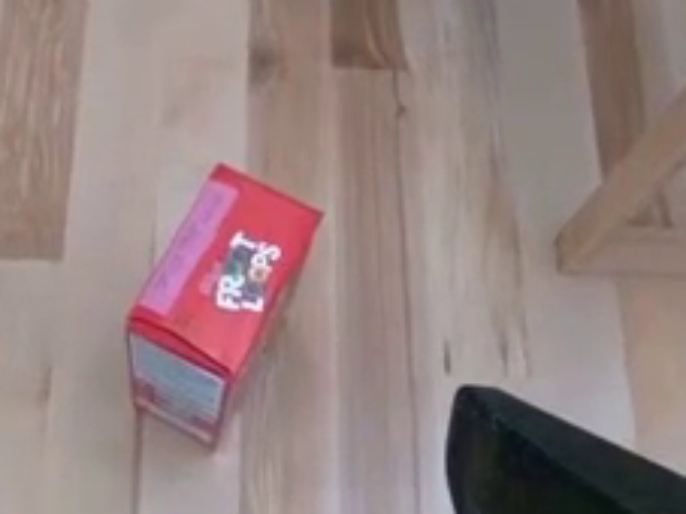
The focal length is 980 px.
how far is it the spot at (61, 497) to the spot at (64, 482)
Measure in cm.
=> 0.7 centimeters.
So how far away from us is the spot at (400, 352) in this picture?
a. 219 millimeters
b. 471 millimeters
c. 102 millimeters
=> b
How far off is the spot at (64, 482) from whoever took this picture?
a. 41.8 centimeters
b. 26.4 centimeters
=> a
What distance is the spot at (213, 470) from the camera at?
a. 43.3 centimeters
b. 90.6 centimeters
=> a
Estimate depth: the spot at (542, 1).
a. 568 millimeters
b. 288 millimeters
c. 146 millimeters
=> a
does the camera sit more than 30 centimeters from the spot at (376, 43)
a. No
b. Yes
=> b
